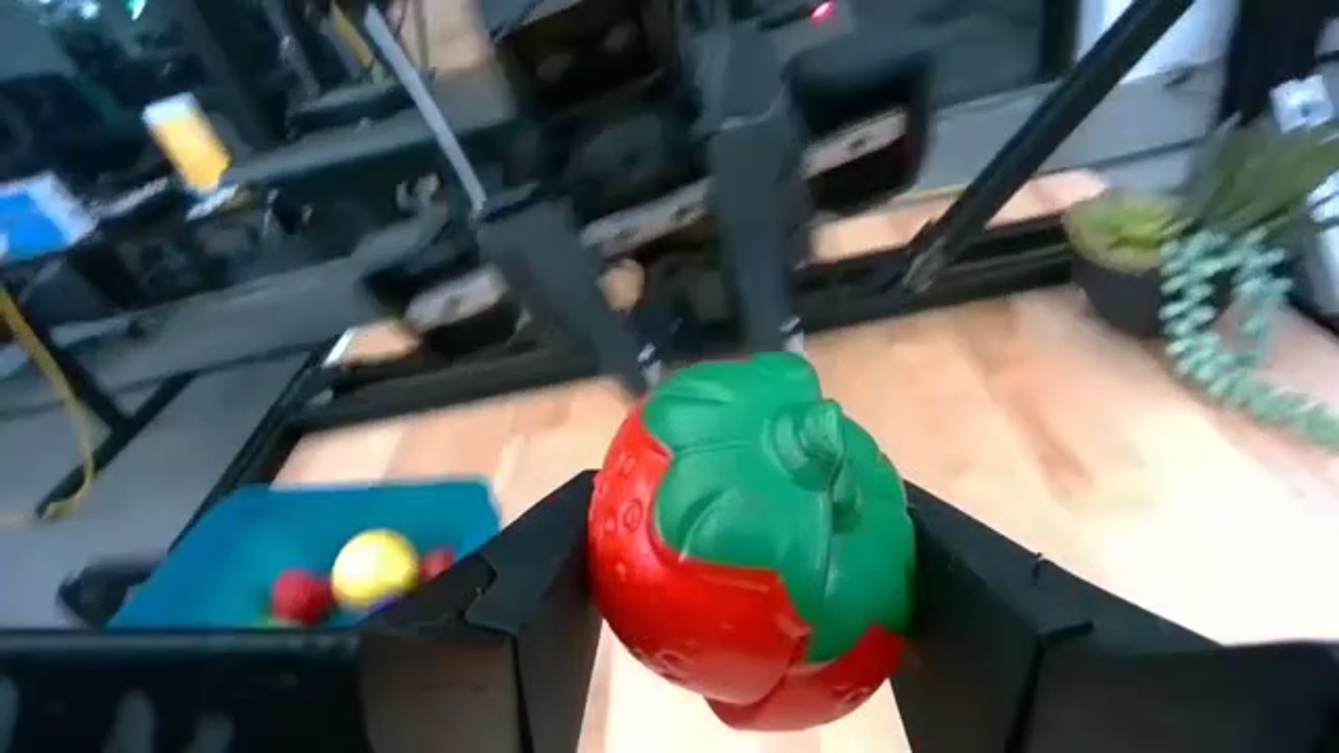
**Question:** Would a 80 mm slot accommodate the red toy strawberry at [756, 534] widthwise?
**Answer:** yep

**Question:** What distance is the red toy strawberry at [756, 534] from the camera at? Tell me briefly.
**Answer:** The range from the camera to the red toy strawberry at [756, 534] is 72 mm.

